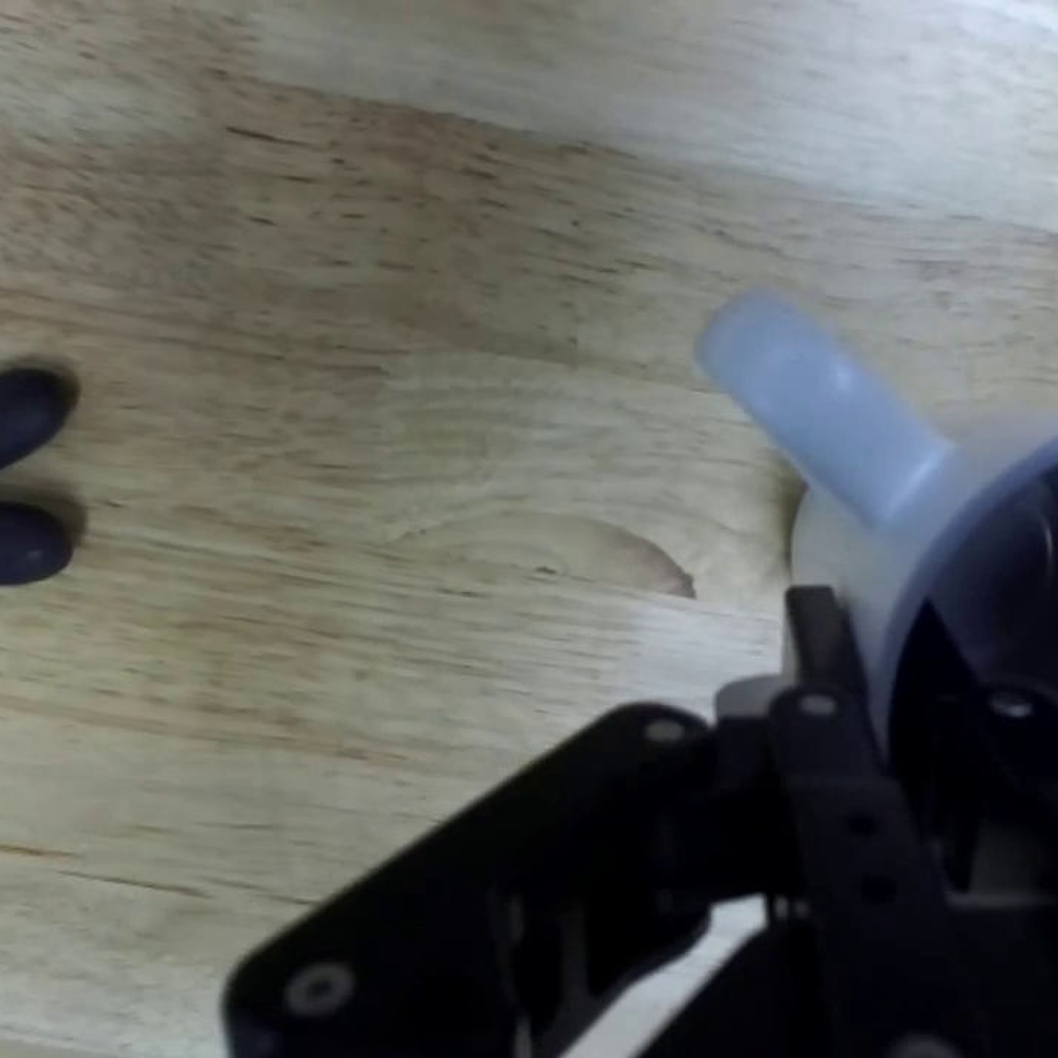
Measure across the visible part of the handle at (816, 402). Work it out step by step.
Real span ~ 1.9 cm
Edges: (777, 445), (856, 360)
Span in pixels = sqrt((856 - 777)**2 + (445 - 360)**2) = 116 px
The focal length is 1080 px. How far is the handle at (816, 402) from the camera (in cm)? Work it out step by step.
Depth = focal length * real span / span in pixels = 1080 * 1.9 / 116 = 17.7 cm
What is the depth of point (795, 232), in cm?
25.4
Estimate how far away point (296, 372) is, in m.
0.259
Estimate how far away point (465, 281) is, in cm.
25.5
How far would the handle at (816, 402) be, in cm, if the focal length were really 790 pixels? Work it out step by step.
Depth = focal length * real span / span in pixels = 790 * 1.9 / 116 = 12.9 cm
